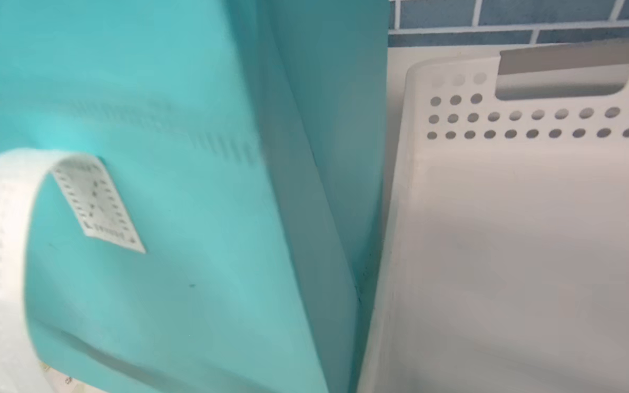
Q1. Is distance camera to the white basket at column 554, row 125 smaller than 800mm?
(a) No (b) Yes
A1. b

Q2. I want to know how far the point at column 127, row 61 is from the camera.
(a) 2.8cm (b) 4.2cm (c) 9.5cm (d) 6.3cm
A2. d

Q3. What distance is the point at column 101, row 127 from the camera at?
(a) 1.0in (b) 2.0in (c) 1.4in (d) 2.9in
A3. d

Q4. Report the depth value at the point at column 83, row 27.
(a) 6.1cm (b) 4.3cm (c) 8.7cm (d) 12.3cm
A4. a

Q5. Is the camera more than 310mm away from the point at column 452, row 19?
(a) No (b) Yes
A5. b

